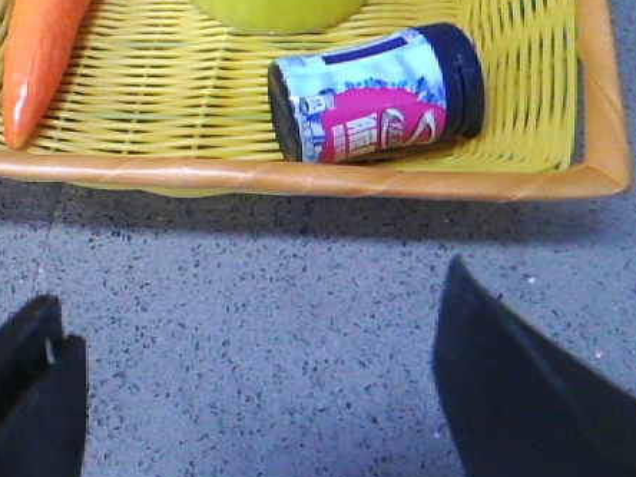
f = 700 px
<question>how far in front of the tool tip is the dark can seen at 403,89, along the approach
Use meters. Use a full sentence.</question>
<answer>The along-axis distance from the fingertips to the dark can seen at 403,89 works out to 0.165 meters.</answer>
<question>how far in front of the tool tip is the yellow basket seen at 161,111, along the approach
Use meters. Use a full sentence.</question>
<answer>The along-axis distance from the fingertips to the yellow basket seen at 161,111 works out to 0.215 meters.</answer>
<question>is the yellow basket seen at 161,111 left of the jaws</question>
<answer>Yes</answer>
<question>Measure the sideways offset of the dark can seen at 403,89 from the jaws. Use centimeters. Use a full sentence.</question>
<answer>Measured left/right from the fingertips, the dark can seen at 403,89 sits 5.9 centimeters to the right.</answer>
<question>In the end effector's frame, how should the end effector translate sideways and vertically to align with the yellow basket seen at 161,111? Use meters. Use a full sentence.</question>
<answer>To line the gripper up with the yellow basket seen at 161,111 in its own frame, it should move 0.041 meters to the left and 0.028 meters down.</answer>
